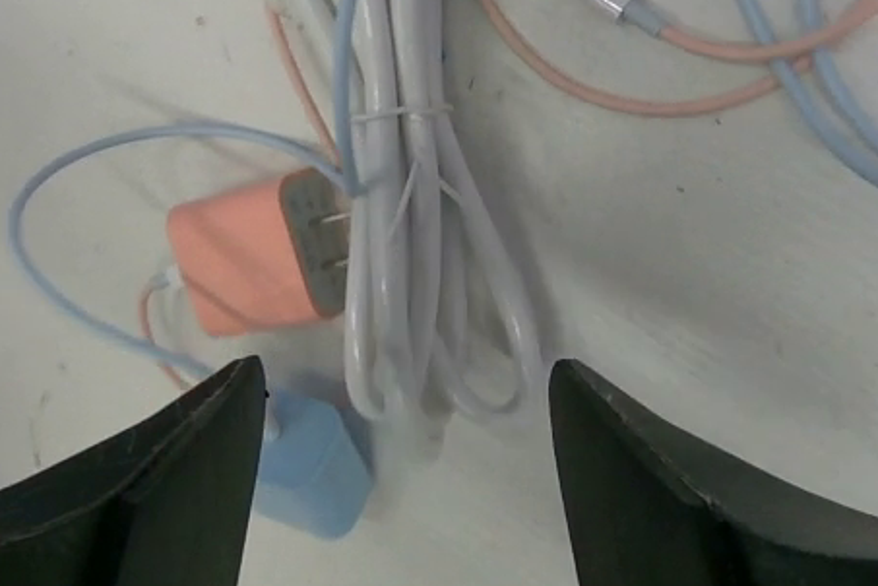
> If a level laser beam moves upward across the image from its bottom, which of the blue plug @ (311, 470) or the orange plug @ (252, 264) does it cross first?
the blue plug
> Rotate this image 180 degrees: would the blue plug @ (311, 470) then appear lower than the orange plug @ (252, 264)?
no
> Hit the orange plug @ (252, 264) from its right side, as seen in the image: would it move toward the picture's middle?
no
